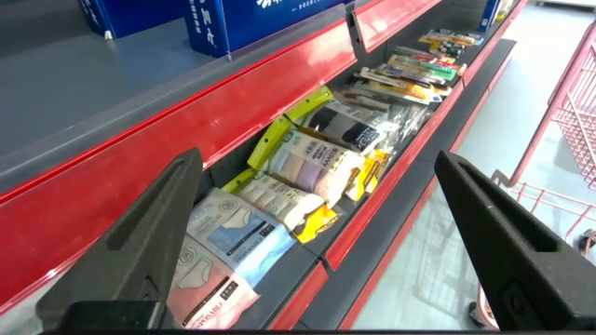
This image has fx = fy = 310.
Find the real distance, not the image one, between the spot at column 382, row 255 and the packets seen at column 307, row 177. [millimeters] Roughly is fine. Answer: That's roughly 495 mm.
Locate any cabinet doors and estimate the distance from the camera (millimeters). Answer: I don't see any cabinet doors in this image.
